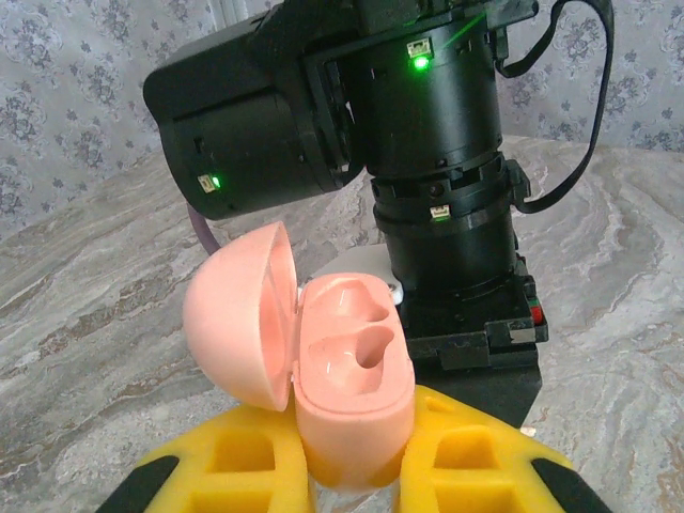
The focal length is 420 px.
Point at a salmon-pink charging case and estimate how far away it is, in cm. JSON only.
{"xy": [333, 342], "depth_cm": 7.7}
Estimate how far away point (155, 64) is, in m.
0.614
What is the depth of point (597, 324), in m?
0.298
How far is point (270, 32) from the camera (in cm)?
13.9
